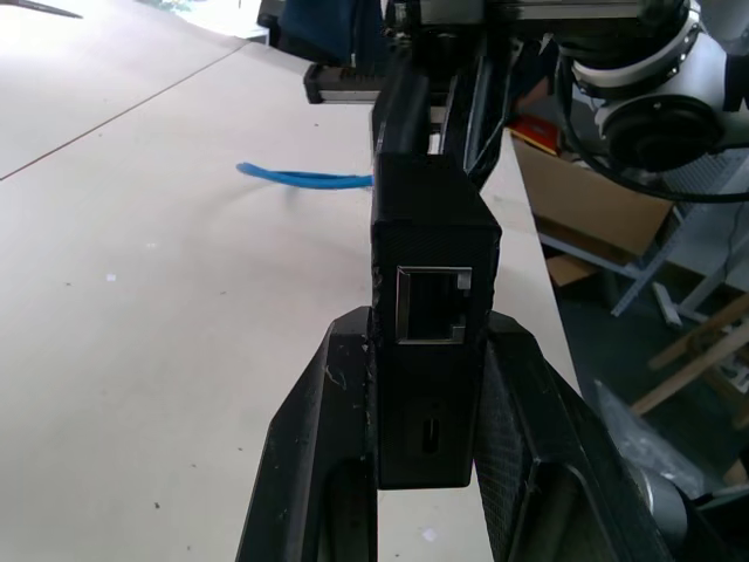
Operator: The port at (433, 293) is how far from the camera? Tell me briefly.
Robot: Estimated at 3.0 in.
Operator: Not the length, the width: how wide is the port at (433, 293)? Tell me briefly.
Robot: That'd be about 0.5 in.
